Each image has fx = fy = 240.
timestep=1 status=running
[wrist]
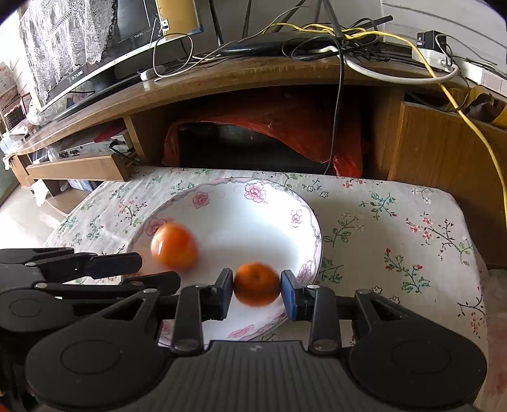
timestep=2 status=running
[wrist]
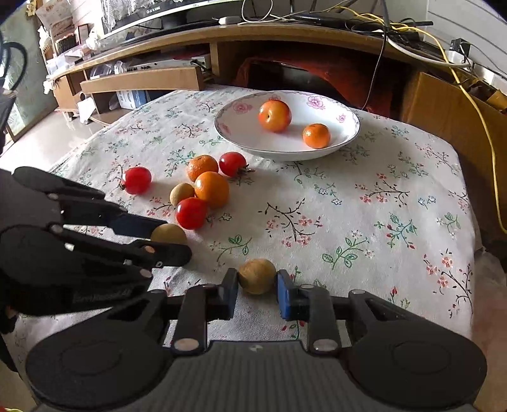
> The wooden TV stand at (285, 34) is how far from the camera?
Around 32.1 centimetres
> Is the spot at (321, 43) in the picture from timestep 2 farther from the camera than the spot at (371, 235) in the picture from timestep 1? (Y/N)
Y
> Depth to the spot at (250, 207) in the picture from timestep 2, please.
Around 22.4 centimetres
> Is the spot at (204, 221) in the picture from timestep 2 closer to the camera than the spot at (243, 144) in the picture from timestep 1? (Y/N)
Y
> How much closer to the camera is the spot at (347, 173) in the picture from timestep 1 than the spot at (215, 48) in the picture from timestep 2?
7.0 centimetres
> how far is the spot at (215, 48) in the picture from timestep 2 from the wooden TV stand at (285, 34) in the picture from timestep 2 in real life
Around 17.0 centimetres
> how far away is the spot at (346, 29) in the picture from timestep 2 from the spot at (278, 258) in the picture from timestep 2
Around 45.8 centimetres
